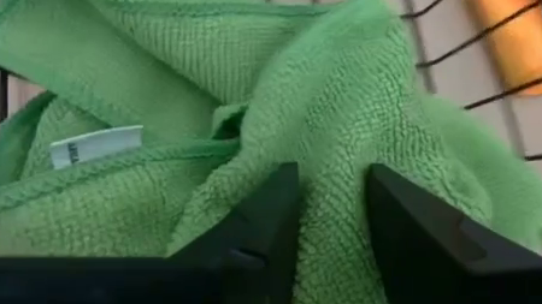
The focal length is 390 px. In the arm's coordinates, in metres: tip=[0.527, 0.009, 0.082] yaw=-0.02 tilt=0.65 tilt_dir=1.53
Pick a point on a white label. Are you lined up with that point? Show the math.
White label: pixel (94, 147)
Going straight down, the gripper lands at: (338, 176)
Gap right in the image ≈ -0.070 m
Gap up in the image ≈ 0.008 m
Image right, in the arm's axes = (cos(yaw), sin(yaw)) = (cos(-0.02), sin(-0.02)) = (1.000, -0.020)
Image up, in the arm's axes = (-sin(yaw), cos(yaw)) = (0.020, 1.000)
Move = gap right * image right + gap up * image up = -0.070 * (1.000, -0.020) + 0.008 * (0.020, 1.000) = (-0.070, 0.009) m
New position = tip + move = (0.527, 0.009) + (-0.070, 0.009) = (0.457, 0.018) m
Length of the move = sqrt((-0.070)^2 + 0.009^2) = 0.071 m
Lined up (within 0.02 m)? 0.071 >= 0.02, so no
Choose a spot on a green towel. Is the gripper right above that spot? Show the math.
Green towel: pixel (333, 152)
Going straight down, the gripper lands at: (338, 176)
Gap right in the image ≈ -0.003 m
Gap up in the image ≈ 0.004 m
Image right, in the arm's axes = (cos(yaw), sin(yaw)) = (cos(-0.02), sin(-0.02)) = (1.000, -0.020)
Image up, in the arm's axes = (-sin(yaw), cos(yaw)) = (0.020, 1.000)
Move = gap right * image right + gap up * image up = -0.003 * (1.000, -0.020) + 0.004 * (0.020, 1.000) = (-0.003, 0.004) m
New position = tip + move = (0.527, 0.009) + (-0.003, 0.004) = (0.524, 0.013) m
Length of the move = sqrt((-0.003)^2 + 0.004^2) = 0.005 m
Lined up (within 0.02 m)? 0.005 < 0.02, so yes
